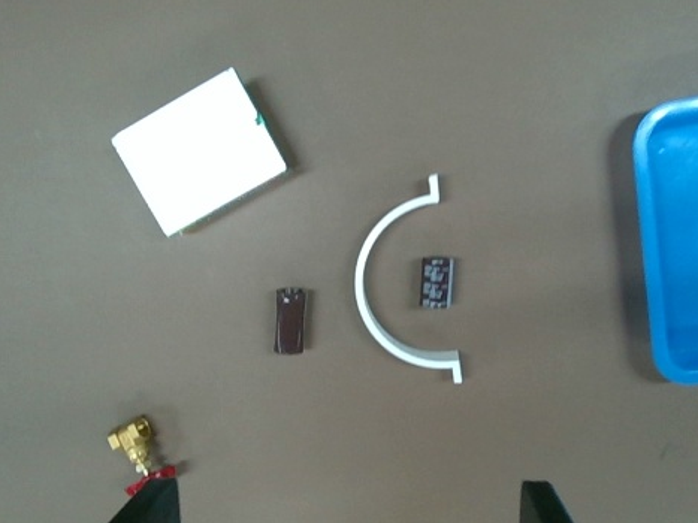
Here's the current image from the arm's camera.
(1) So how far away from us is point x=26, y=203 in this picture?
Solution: Approximately 59.5 cm.
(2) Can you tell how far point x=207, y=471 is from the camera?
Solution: Roughly 61.2 cm.
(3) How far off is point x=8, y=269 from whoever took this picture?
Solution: That's 60.5 cm.
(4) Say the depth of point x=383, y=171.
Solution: Point x=383, y=171 sits about 55.9 cm away.
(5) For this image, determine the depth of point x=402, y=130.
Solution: 55.3 cm.
